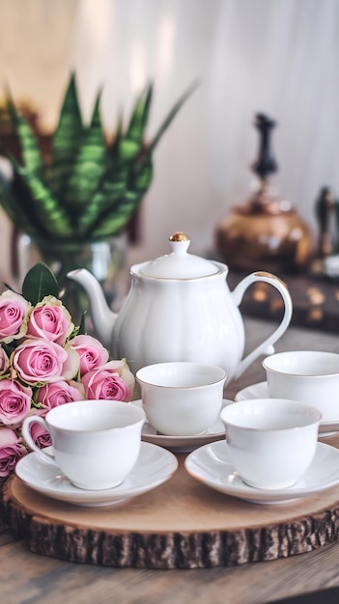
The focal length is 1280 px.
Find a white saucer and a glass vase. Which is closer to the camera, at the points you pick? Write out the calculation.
White saucer: pixel (131, 485), depth ~ 113.5 cm
Glass vase: pixel (80, 258), depth ~ 186.9 cm
Depths: 113.5 < 186.9
Closer: white saucer
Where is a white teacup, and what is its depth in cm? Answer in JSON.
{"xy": [92, 441], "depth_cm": 110.0}
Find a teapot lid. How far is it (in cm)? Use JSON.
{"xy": [179, 262], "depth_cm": 136.3}
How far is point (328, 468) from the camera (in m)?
1.166
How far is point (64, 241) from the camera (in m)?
1.866
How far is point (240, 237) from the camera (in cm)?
229.2
